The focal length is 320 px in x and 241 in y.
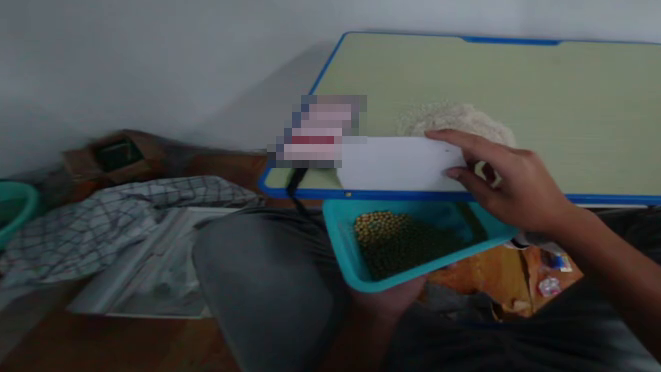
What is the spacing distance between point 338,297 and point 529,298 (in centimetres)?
65.7

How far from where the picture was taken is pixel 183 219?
1.094 metres

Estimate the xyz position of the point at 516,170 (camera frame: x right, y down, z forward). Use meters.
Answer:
(0.139, -0.011, 0.218)

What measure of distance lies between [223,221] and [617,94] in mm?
742

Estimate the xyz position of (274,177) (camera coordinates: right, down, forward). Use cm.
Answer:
(-5.4, -1.6, 38.8)

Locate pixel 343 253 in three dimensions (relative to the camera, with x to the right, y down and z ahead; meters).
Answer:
(0.017, 0.086, 0.348)

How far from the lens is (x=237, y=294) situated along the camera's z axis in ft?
1.588

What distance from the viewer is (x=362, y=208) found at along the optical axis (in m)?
0.469

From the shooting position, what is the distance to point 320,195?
363mm

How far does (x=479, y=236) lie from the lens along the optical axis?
0.399 meters

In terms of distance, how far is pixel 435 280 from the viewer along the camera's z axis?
92.8 cm

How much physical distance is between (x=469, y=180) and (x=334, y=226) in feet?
0.520

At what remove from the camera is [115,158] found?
4.124 ft

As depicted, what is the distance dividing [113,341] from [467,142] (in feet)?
3.523

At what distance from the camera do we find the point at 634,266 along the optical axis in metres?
0.211

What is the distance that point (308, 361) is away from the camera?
16.95 inches
